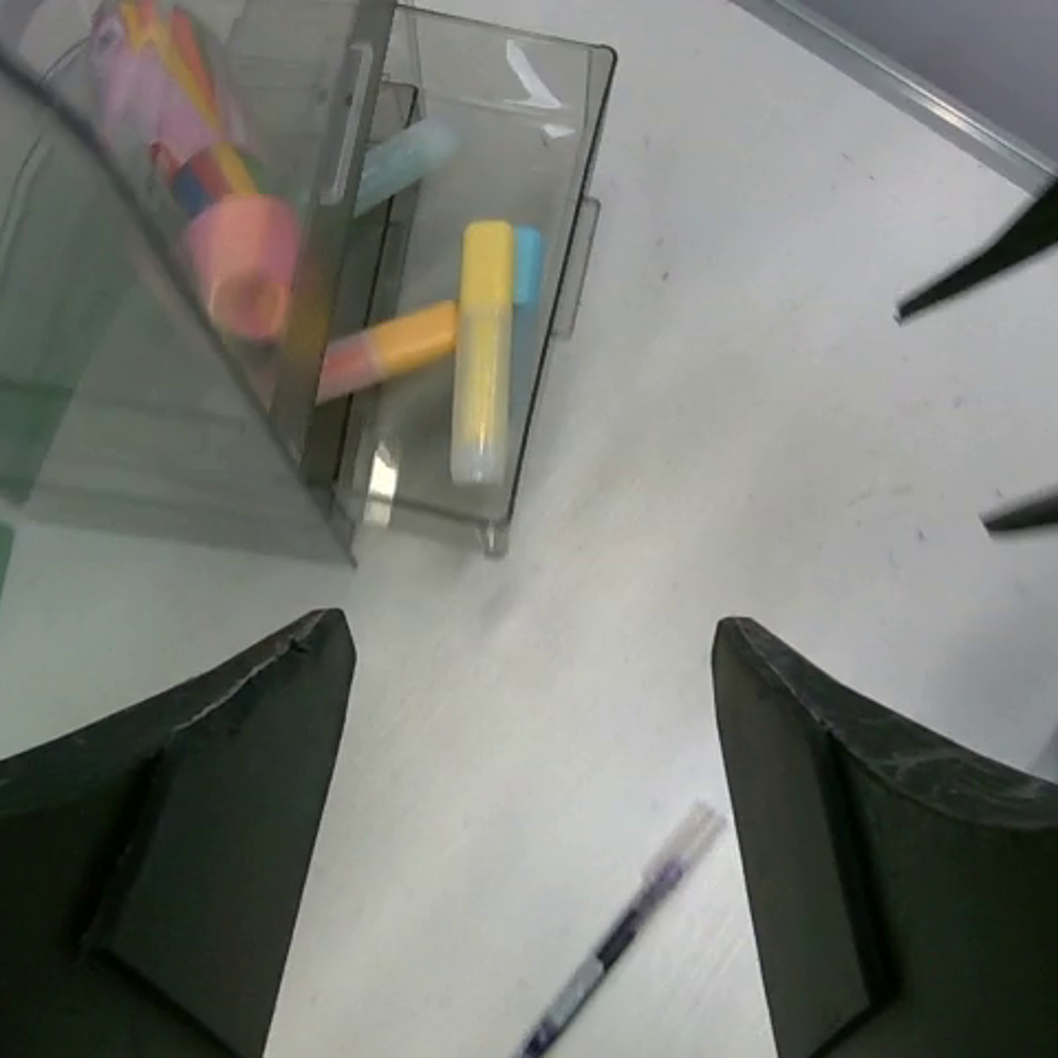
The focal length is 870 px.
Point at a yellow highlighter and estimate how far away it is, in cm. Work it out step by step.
Position in the image: (490, 243)
Edge pixels: (477, 484), (491, 220)
Span in the image = sqrt((491 - 477)**2 + (484 - 220)**2) = 264 px
Actual span ~ 11.8 cm
Depth = focal length * actual span / span in the image = 870 * 11.8 / 264 = 38.9 cm
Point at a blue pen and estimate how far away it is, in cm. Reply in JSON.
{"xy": [691, 843], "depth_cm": 39.5}
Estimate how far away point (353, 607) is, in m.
0.418
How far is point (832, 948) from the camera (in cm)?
8.4
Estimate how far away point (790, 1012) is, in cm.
9.9
